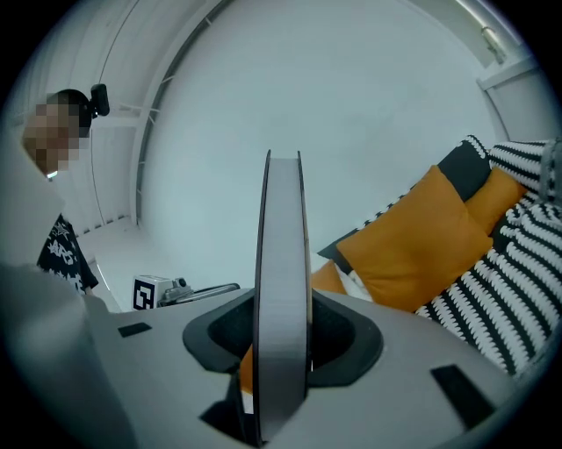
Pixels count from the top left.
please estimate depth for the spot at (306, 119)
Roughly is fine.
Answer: The camera sees the spot at (306, 119) at a depth of 53 cm.
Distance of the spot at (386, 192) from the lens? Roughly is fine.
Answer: The spot at (386, 192) lies at roughly 51 cm from the camera.
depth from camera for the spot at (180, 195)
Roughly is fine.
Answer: Judging by eye, the spot at (180, 195) is 104 cm from the camera.
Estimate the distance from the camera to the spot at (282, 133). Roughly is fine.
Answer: Seen from the camera, the spot at (282, 133) lies at a depth of 59 cm.
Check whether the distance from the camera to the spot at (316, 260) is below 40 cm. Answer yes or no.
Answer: No.
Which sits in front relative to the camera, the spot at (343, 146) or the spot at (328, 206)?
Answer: Of the spot at (343, 146) and the spot at (328, 206), the shallower in depth is the spot at (343, 146).
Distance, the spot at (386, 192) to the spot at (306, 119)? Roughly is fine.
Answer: Between the spot at (386, 192) and the spot at (306, 119), the distance is 51 cm.
